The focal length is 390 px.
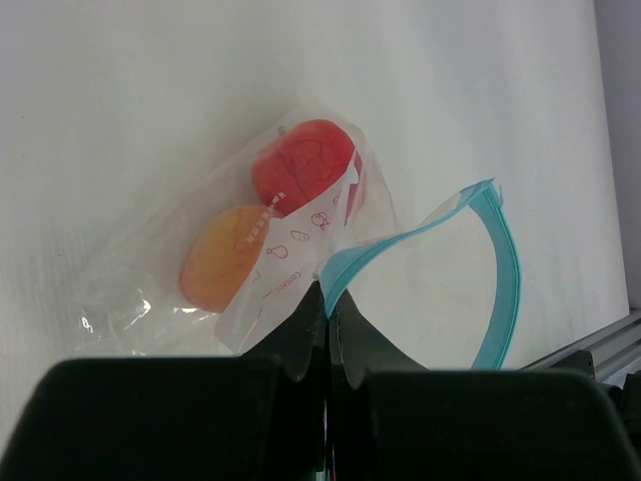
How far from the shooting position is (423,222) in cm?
34.4

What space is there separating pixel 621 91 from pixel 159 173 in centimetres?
68.2

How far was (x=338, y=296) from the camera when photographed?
0.126 meters

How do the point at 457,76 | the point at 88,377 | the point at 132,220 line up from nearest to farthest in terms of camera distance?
the point at 88,377, the point at 132,220, the point at 457,76

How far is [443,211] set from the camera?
35.5 cm

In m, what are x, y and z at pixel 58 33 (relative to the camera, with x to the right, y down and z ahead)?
(-0.140, -0.109, 0.203)

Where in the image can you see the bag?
(291, 252)

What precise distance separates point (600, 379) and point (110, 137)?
0.619 meters

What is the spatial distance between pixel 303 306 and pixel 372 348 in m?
0.036

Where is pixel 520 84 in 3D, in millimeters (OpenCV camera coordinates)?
(227, -182, 452)

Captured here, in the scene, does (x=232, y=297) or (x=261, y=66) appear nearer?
(x=232, y=297)

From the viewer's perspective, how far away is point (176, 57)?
0.773 feet

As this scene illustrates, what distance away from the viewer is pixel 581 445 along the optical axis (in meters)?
0.029

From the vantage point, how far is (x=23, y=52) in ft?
0.636

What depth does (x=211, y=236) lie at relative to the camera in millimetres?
220

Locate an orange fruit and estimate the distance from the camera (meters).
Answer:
(228, 256), 0.211 meters

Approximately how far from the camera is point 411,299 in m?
0.333

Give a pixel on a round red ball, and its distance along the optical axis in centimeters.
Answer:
(305, 165), 22.0 centimeters

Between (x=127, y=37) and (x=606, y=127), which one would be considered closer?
(x=127, y=37)

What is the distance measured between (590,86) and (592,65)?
3.5cm
